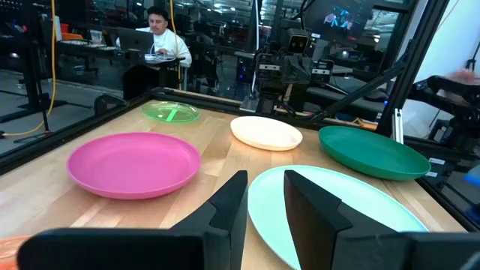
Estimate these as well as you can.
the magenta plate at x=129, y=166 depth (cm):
41.0
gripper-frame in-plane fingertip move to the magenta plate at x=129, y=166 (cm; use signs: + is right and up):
(-20.2, -13.0)
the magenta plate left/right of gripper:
left
